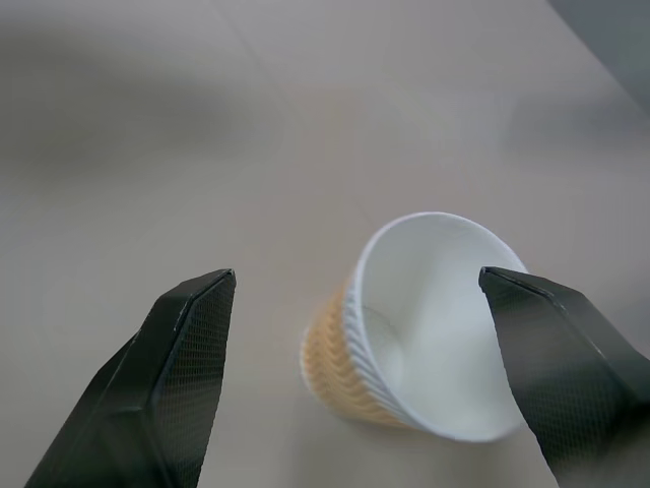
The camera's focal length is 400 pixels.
Give me the range from the camera to the point at (x=245, y=67).
[A] 39.2 centimetres [B] 26.2 centimetres [C] 58.7 centimetres [D] 17.5 centimetres
[B] 26.2 centimetres
If you measured straight from the point at (x=556, y=426) to the point at (x=161, y=330) with a ruler, what would you get?
[A] 10.6 centimetres [B] 15.8 centimetres [C] 23.3 centimetres [D] 7.2 centimetres
[D] 7.2 centimetres
Estimate depth: the point at (x=161, y=330).
[A] 6.7 centimetres [B] 3.7 centimetres [C] 12.1 centimetres [D] 21.9 centimetres
[A] 6.7 centimetres
From the camera, how far is the point at (x=393, y=338)?
[A] 32.2 centimetres [B] 20.7 centimetres [C] 50.0 centimetres
[B] 20.7 centimetres
Depth of the point at (x=274, y=449) from the viewer?
[A] 3.5 centimetres [B] 7.6 centimetres [C] 1.6 centimetres [D] 16.6 centimetres
[D] 16.6 centimetres
How far is the point at (x=245, y=67) located from the point at (x=286, y=419)?
[A] 21.5 centimetres [B] 32.7 centimetres [C] 49.5 centimetres [D] 75.2 centimetres
[A] 21.5 centimetres
Depth reading at the point at (x=286, y=419)?
[A] 34.7 centimetres [B] 17.6 centimetres
[B] 17.6 centimetres
